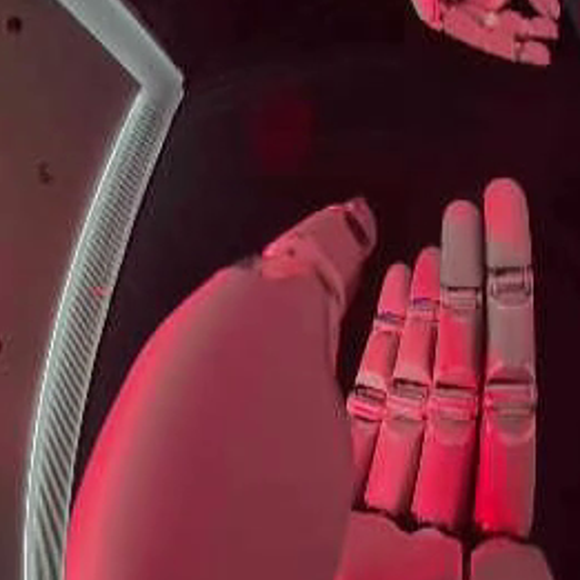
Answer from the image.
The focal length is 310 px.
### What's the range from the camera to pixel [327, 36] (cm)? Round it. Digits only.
92

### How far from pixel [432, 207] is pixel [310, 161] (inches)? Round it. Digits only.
13

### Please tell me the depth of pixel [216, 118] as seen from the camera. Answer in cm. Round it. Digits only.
105

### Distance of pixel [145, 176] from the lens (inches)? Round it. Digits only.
44

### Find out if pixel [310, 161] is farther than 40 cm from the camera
yep

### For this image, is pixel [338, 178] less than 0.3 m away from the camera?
nope

